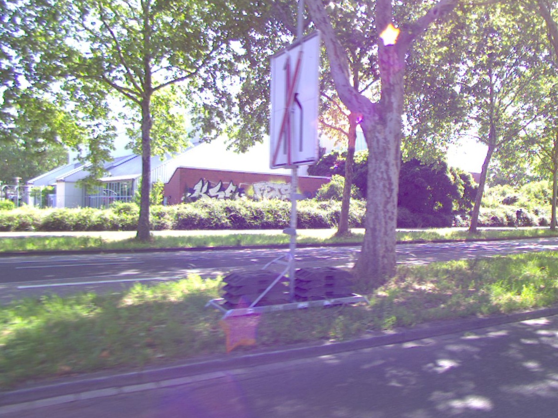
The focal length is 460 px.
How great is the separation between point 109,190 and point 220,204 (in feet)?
51.1

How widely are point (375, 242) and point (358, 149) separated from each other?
37.8 metres

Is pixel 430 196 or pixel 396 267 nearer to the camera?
pixel 396 267

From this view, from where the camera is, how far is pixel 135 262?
36.3 ft

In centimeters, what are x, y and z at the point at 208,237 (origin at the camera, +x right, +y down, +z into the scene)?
(-279, 110, 1886)

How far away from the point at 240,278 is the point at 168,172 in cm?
3285

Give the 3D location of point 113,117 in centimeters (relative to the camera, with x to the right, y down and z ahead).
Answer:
(-790, -420, 2279)

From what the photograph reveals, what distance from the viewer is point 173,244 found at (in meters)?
17.0

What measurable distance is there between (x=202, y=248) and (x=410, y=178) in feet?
93.4

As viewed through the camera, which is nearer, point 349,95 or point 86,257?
point 349,95

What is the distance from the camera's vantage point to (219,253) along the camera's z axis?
13.4m

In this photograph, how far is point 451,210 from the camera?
3926 cm

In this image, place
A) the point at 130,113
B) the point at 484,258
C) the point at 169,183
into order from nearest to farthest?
1. the point at 484,258
2. the point at 130,113
3. the point at 169,183

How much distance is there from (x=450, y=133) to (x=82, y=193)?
35.1 m

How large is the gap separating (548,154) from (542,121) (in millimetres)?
2633

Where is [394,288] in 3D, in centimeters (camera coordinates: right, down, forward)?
(178, 117, 704)

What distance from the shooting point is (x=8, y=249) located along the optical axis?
14.2 meters

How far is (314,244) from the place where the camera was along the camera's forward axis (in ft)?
57.8

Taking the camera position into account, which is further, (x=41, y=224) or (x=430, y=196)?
(x=430, y=196)

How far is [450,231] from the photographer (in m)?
26.3

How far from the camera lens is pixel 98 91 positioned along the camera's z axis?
71.0ft

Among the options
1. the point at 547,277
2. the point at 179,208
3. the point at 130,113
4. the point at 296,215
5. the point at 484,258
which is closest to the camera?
the point at 547,277

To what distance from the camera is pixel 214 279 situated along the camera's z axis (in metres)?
7.26
